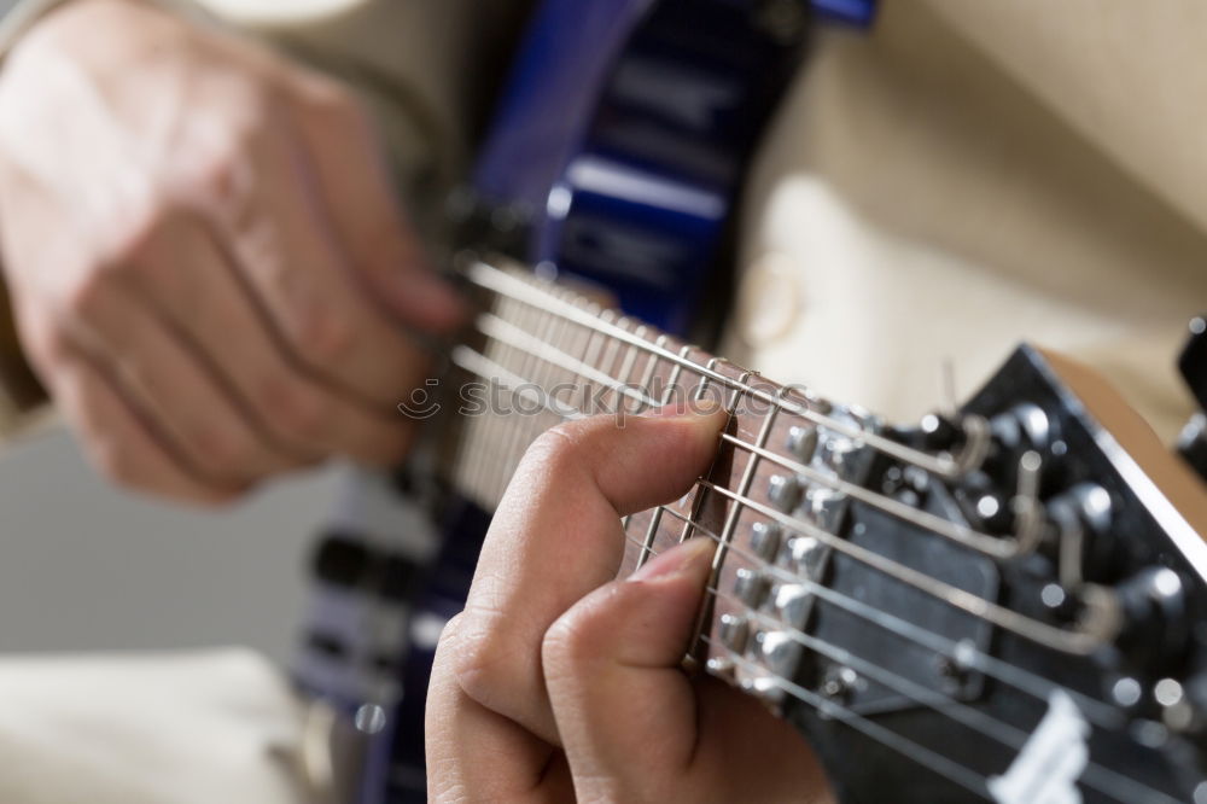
Less than 5in from the camera: is that where the tuning peg near column 1154, row 617 is?
Answer:
No
please estimate depth for the fretboard
Measure in inches. Number only.
Answer:
12.2
How far does the camera sit from the fret near column 659, row 510, in inches? Number only.
Answer:
12.4
